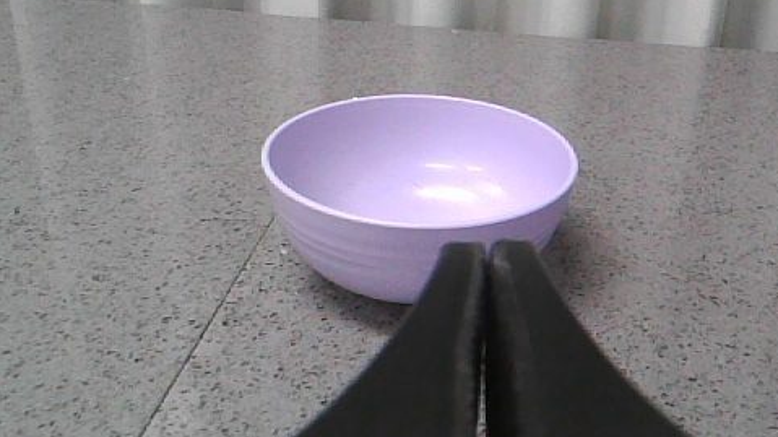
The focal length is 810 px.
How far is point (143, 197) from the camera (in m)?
0.416
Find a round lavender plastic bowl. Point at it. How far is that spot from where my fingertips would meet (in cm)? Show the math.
Where the fingertips would meet: pixel (491, 301), depth ≈ 12.0 cm
Round lavender plastic bowl: pixel (380, 181), depth ≈ 39.7 cm
Forward = object depth − fingertip depth = 39.7 − 12.0 = 27.7 cm
Right of the fingertips ≈ -5.4 cm
Down from the fingertips ≈ 1.0 cm
Total distance = √(forward² + right² + down²) = √(27.7² + (-5.4)² + 1.0²) = 28.2 cm
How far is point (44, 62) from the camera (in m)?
0.600
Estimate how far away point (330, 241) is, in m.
0.301
